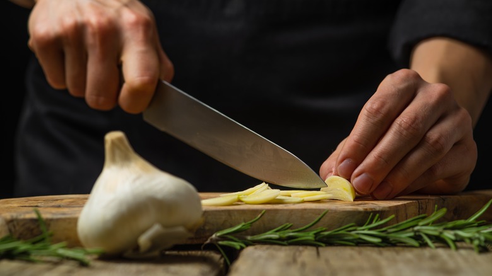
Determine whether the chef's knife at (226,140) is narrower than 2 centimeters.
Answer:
no
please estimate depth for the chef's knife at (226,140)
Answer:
The camera is 72.4 centimeters from the chef's knife at (226,140).
